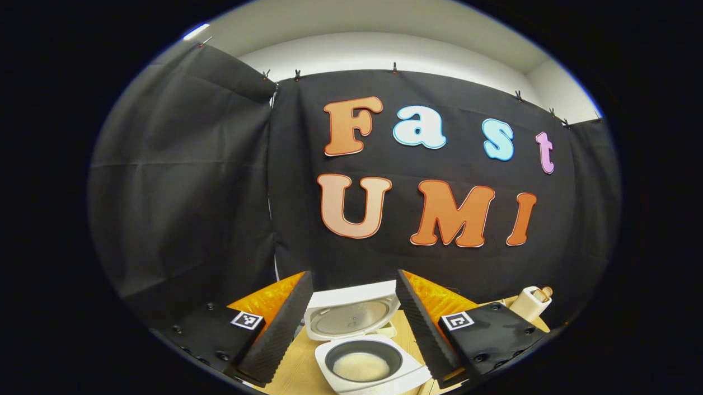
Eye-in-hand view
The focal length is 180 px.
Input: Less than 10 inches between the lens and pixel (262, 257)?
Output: nope
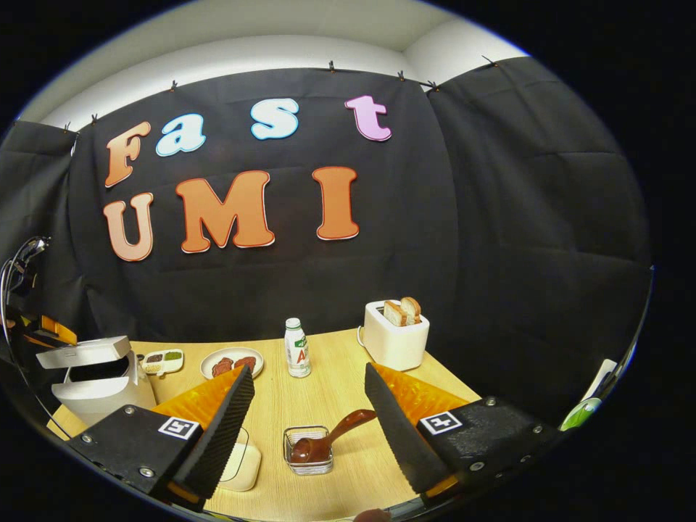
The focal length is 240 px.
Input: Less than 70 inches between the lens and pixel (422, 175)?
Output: yep
